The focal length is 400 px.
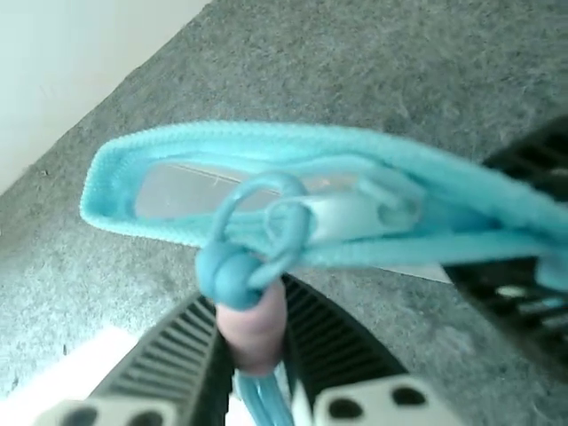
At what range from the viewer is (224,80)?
0.35 m

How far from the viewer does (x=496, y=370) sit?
0.24 metres

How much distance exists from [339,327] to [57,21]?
397 millimetres

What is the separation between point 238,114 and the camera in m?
0.34

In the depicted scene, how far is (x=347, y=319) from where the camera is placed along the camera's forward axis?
3.96 inches

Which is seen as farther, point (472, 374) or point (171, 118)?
point (171, 118)

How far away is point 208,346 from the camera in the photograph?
0.09 m

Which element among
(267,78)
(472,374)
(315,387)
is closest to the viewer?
(315,387)

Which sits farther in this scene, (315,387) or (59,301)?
(59,301)

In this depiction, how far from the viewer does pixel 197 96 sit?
14.35 inches

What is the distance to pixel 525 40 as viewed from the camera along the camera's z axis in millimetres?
260

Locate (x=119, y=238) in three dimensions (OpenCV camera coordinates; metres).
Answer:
(-0.153, 0.021, 0.373)

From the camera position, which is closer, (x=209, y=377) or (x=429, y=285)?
(x=209, y=377)

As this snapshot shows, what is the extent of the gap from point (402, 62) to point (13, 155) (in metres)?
0.43

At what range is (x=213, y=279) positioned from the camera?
91mm

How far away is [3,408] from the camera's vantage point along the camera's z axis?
1.284ft

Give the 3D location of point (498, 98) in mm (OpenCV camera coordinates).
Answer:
(139, -77, 262)

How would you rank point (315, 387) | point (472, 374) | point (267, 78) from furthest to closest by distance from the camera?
point (267, 78)
point (472, 374)
point (315, 387)

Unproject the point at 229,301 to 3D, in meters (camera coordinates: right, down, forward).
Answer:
(-0.012, 0.020, 0.092)

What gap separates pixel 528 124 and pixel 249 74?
0.704 feet

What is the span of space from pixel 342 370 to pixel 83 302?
35.7 centimetres

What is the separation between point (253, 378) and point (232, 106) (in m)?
0.28

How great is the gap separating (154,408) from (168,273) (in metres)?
0.28
